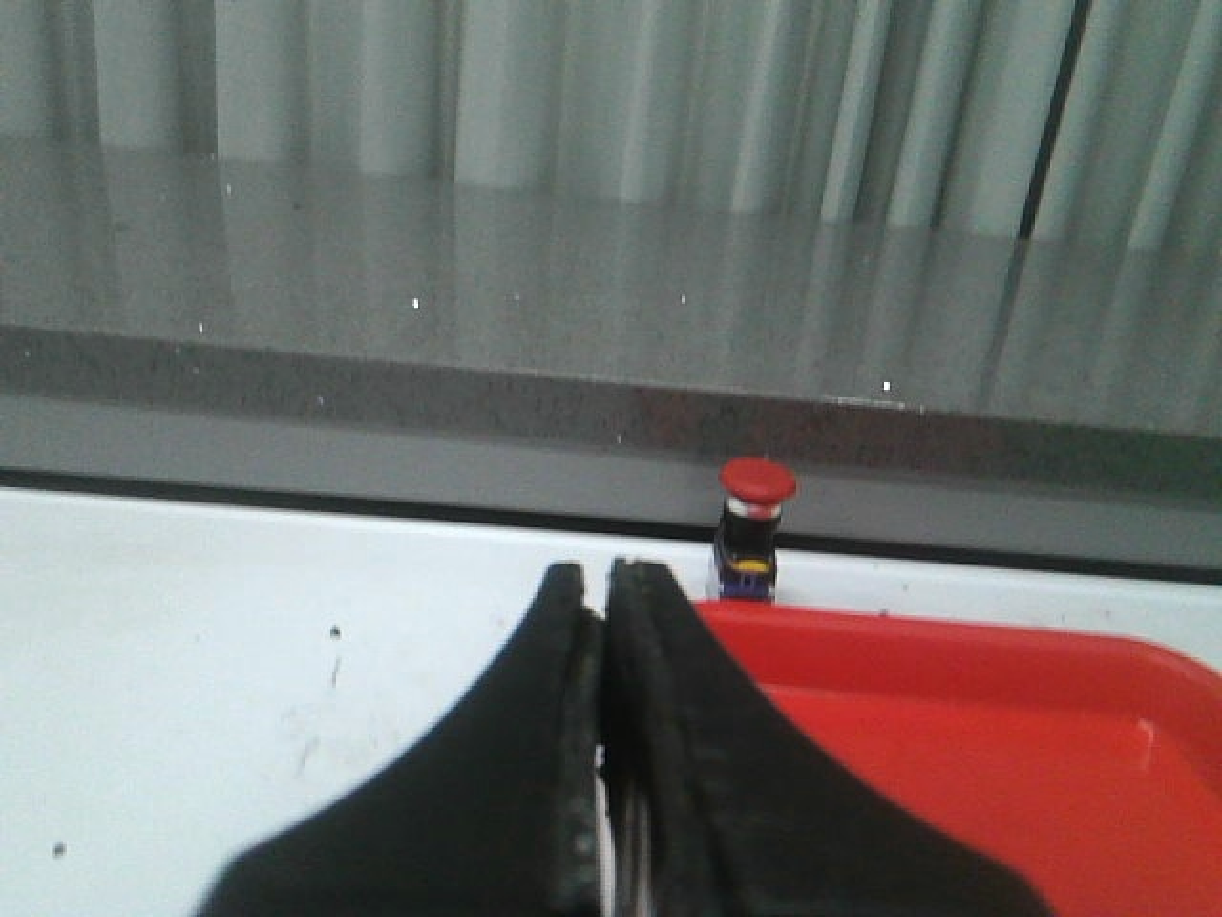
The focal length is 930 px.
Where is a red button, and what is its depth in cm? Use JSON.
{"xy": [755, 522], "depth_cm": 46.8}
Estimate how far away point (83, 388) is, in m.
0.533
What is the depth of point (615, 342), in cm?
59.5
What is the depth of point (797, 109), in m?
1.142
